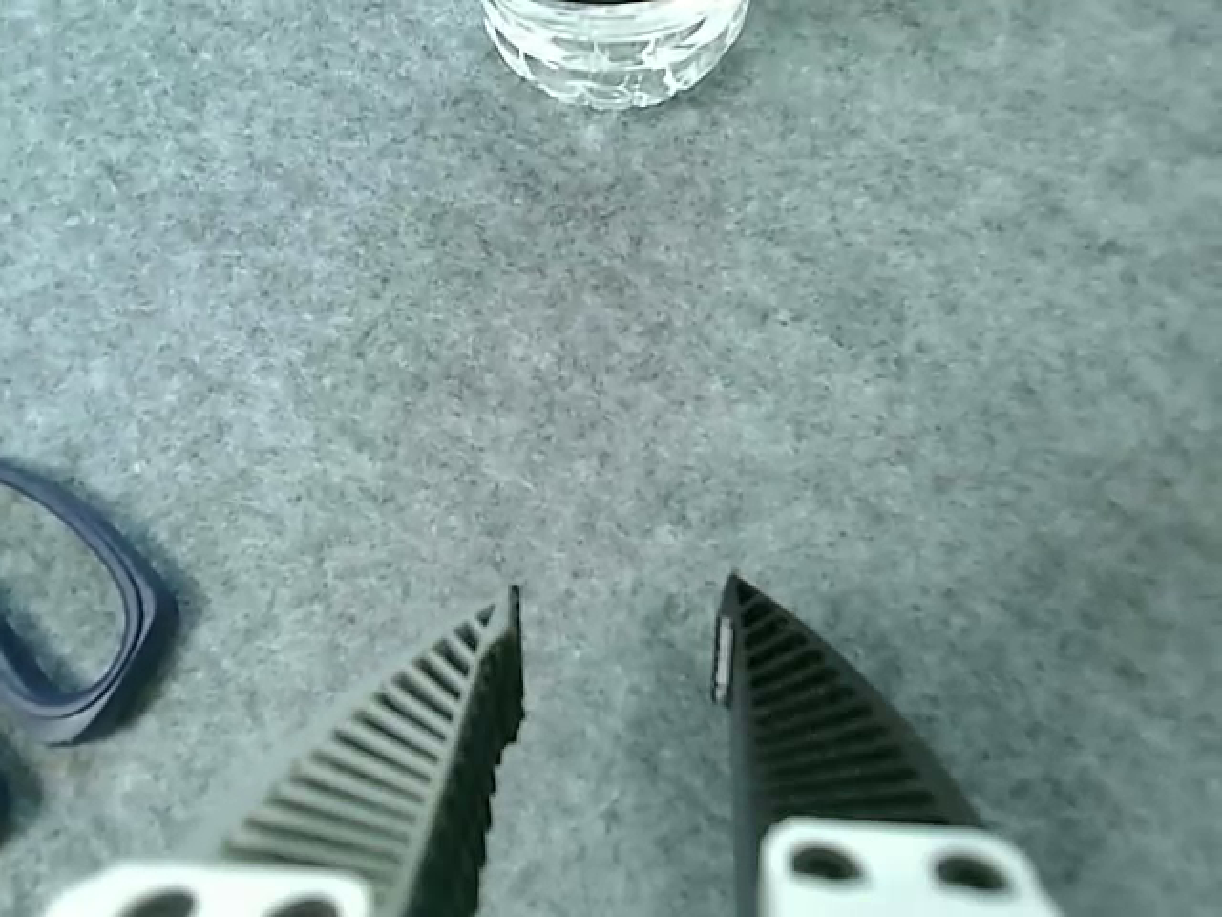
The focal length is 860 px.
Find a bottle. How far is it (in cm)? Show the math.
Pixel: (592, 52)
Endpoints: (501, 54), (722, 54)
Span in the image = 722 − 501 = 221 px
Actual span ≈ 4.6 cm
Distance = focal length × actual span ÷ span in the image = 860 × 4.6 ÷ 221 = 17.9 cm
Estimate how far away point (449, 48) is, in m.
0.19
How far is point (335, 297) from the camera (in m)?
0.18
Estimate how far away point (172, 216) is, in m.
0.18
